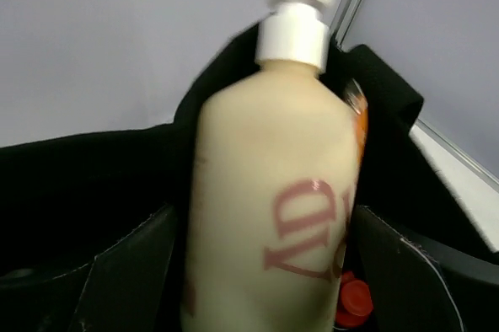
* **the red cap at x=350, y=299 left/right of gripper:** Right.
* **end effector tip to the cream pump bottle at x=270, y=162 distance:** 4 cm.
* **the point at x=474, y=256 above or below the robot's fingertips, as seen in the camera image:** Below.
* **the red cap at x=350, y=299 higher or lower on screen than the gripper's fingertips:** Lower.
